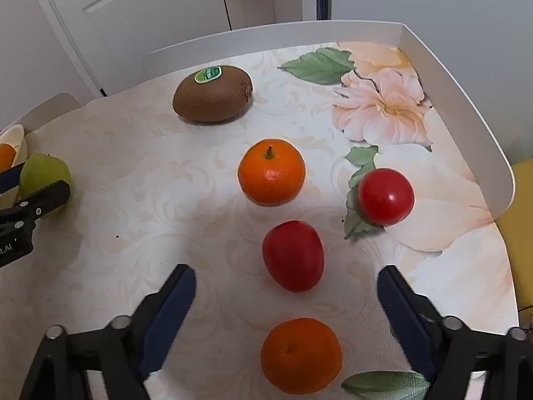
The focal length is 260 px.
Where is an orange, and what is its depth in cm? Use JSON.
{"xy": [301, 355], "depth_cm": 9.1}
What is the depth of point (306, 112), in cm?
19.2
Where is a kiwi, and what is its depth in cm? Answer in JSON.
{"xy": [204, 96], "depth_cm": 16.9}
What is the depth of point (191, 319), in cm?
12.7
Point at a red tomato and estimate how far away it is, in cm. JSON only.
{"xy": [292, 247], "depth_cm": 11.9}
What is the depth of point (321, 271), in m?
0.121
